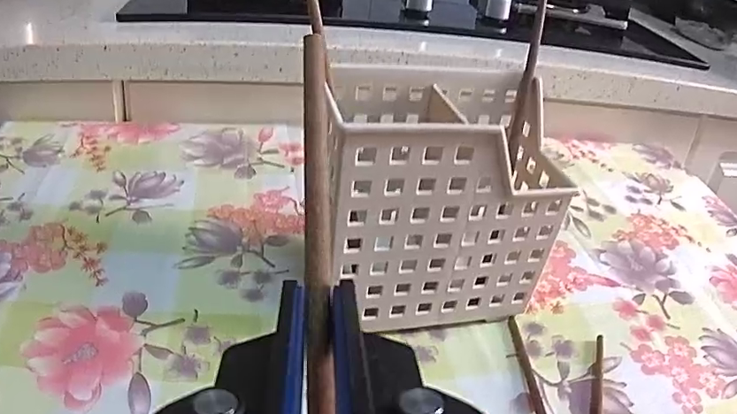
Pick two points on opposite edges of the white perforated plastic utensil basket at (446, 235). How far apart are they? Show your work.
Real span ~ 16.0 cm
Edge pixels: (452, 70), (452, 323)
Span in pixels = 323 - 70 = 253 px
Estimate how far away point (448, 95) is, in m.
0.337
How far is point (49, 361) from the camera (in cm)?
28.5
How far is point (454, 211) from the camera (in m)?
0.285
